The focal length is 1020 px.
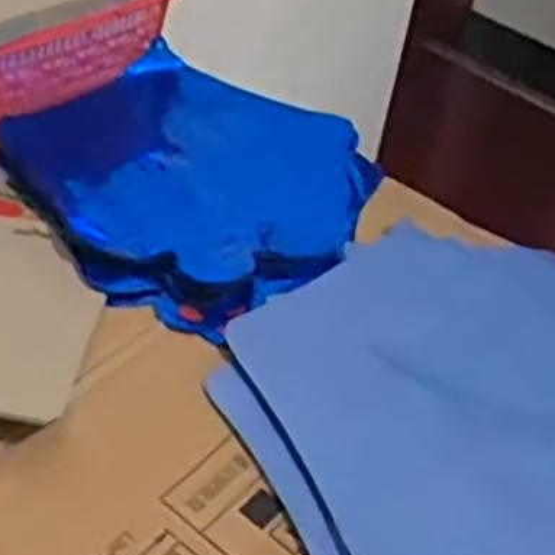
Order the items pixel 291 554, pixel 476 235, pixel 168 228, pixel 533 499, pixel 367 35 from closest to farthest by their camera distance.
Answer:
pixel 291 554 → pixel 533 499 → pixel 168 228 → pixel 476 235 → pixel 367 35

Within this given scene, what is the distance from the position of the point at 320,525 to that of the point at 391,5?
843mm

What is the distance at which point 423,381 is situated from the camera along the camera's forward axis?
59.9 cm

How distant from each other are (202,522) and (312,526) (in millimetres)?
52

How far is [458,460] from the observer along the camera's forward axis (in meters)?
0.575

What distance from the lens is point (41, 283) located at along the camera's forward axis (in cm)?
58.7

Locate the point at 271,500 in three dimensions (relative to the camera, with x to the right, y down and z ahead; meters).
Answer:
(-0.004, 0.108, 0.508)

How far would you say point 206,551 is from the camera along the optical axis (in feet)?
1.586

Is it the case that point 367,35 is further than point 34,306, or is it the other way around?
point 367,35

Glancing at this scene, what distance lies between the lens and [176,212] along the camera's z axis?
2.120 feet

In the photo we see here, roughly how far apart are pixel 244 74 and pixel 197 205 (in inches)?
29.50

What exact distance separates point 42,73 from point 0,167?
7.9 cm

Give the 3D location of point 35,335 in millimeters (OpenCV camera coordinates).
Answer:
(-133, 32, 556)

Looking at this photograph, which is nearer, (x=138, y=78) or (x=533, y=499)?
(x=533, y=499)

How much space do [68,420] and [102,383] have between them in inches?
1.17

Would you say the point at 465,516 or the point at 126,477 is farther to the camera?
the point at 465,516

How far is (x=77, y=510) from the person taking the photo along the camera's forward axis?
487 mm

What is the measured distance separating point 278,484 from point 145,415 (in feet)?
0.256

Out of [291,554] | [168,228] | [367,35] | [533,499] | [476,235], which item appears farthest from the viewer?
[367,35]

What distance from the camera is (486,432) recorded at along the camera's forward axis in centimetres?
58.6

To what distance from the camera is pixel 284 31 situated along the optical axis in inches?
50.42

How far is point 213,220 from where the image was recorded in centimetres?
64.4

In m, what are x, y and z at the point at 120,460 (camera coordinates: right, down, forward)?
(-0.078, 0.090, 0.511)
